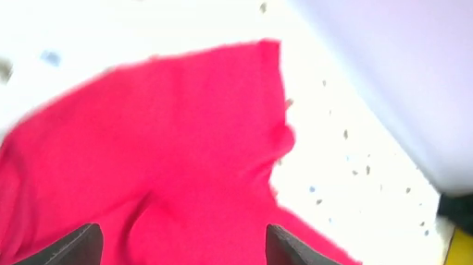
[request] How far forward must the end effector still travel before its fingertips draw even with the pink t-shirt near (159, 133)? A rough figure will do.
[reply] 7 inches.
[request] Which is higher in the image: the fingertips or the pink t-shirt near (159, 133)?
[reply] The pink t-shirt near (159, 133).
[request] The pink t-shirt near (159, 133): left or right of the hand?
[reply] Left.
